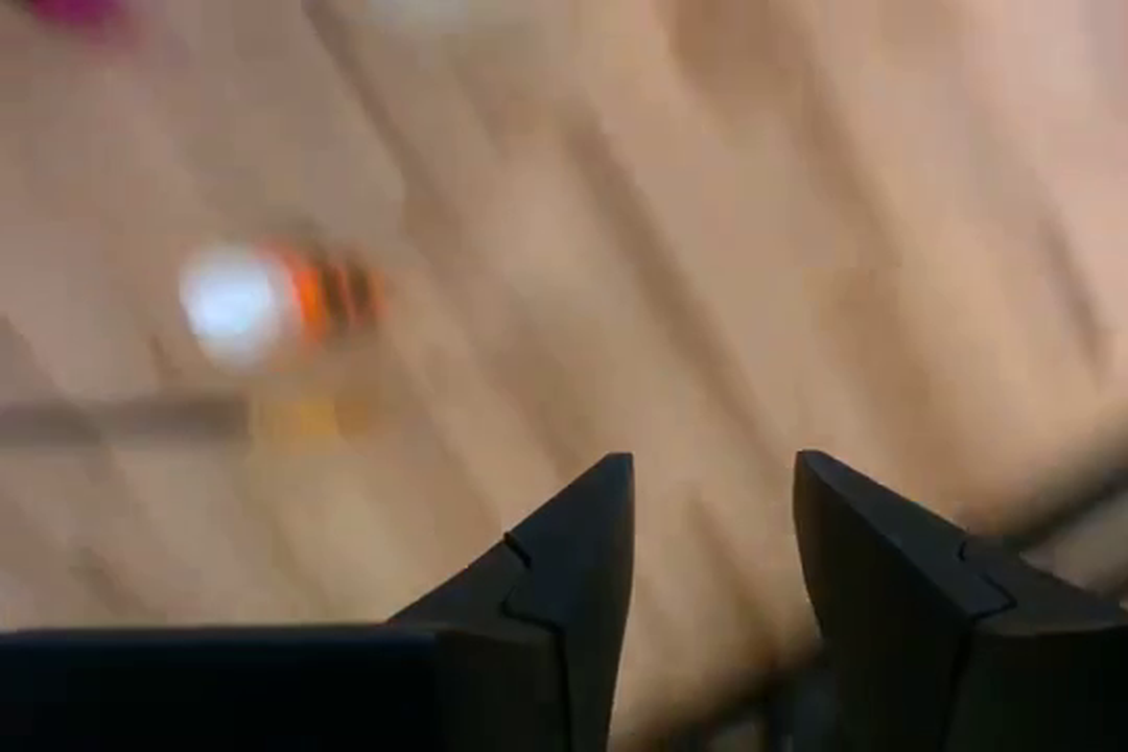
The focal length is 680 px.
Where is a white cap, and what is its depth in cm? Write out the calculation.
Location: (239, 301)
Edges: (189, 320), (286, 288)
Apparent size = √((286 − 189)² + (320 − 288)²) = 102 px
Real size ≈ 3.0 cm
Distance from the camera = focal length × real size / apparent size = 680 × 3.0 / 102 = 20.0 cm
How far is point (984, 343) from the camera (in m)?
0.332
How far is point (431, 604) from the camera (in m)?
0.062
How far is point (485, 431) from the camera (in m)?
0.318
